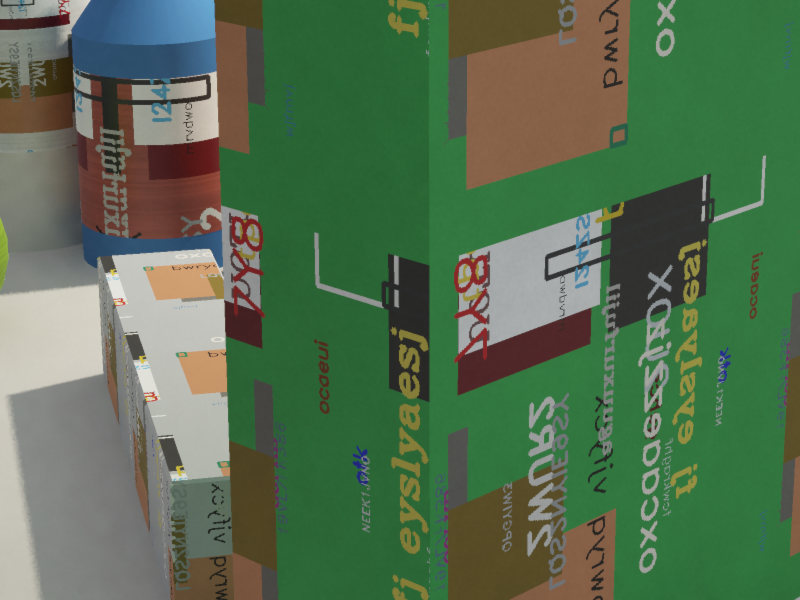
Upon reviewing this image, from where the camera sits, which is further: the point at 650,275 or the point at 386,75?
the point at 650,275

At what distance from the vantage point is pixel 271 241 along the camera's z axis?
41.2 cm

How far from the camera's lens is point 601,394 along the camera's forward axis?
0.429 metres

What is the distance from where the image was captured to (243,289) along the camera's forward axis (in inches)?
16.58

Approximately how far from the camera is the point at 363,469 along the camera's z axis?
0.409 metres

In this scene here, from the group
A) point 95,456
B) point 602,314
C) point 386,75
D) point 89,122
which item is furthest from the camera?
point 89,122

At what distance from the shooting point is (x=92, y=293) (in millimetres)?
810

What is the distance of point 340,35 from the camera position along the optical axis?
38.6 centimetres

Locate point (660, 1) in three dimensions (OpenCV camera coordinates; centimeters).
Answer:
(4.9, -5.6, 41.5)

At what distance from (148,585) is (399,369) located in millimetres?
207

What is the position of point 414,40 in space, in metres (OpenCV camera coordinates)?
(0.002, -0.044, 0.373)

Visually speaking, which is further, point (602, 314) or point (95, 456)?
point (95, 456)

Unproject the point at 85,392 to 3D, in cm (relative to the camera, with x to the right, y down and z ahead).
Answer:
(-10.2, 3.0, 71.5)

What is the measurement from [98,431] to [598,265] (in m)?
0.298

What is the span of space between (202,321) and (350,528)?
24.9 cm

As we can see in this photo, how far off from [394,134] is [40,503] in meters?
0.283

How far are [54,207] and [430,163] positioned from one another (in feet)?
1.637

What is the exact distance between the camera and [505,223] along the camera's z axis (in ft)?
1.300

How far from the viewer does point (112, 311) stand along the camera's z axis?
67.4 cm

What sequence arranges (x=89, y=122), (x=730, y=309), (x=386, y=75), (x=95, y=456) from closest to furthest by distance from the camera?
(x=386, y=75), (x=730, y=309), (x=95, y=456), (x=89, y=122)

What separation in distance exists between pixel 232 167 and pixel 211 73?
1.327ft

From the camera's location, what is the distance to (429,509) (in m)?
0.399
